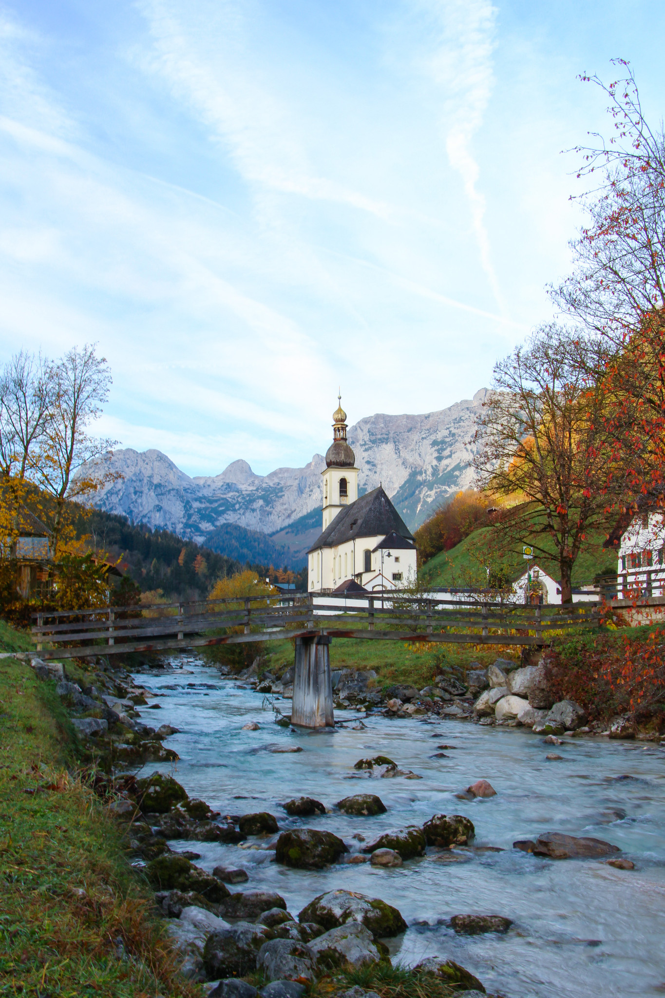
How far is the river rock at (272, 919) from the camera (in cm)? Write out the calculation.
Endpoints: (257, 923), (288, 911)
True size ≈ 32.7 cm
Apparent size = sqrt((288 - 257)^2 + (923 - 911)^2) = 33 px
Focal length ≈ 700 px
Distance from the camera = focal length * true size / apparent size = 700 * 32.7 / 33 = 693.6 cm
